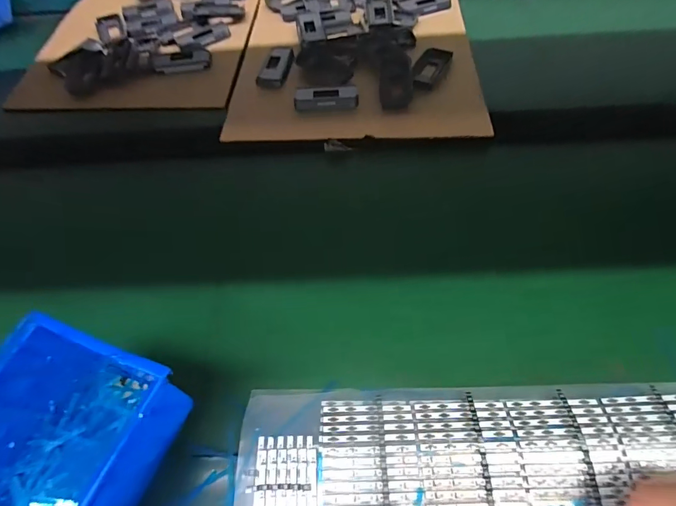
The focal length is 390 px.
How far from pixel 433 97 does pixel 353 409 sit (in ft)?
1.179

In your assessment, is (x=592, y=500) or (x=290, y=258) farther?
(x=290, y=258)

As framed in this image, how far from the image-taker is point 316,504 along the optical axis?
9.56 inches

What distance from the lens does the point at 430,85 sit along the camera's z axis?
46.4cm

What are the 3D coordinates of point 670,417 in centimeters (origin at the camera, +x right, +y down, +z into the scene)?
(21.7, 10.7, 25.6)

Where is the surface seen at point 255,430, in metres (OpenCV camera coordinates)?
(-0.056, 0.121, 0.267)

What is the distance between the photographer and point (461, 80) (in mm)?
471

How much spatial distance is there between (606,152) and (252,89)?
0.536 metres

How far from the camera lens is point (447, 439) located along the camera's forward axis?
0.837 feet

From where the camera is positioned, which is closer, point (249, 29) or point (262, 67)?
point (262, 67)

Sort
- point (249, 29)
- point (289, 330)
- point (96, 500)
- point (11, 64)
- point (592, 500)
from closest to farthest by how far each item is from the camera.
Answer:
point (96, 500), point (592, 500), point (289, 330), point (249, 29), point (11, 64)

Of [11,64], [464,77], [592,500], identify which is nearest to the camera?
[592,500]

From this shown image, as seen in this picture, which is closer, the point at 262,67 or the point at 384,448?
the point at 384,448

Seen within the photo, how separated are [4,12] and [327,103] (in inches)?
23.17

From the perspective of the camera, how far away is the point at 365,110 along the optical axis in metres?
0.459

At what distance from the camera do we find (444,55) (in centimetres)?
50.0

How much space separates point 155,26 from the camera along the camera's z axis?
0.586m

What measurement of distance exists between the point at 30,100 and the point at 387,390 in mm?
576

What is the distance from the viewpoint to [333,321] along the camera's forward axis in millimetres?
382

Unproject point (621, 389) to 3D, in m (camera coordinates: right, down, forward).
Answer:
(0.198, 0.095, 0.274)

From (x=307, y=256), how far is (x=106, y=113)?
312 mm

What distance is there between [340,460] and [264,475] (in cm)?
4.9

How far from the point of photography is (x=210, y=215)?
0.510 metres
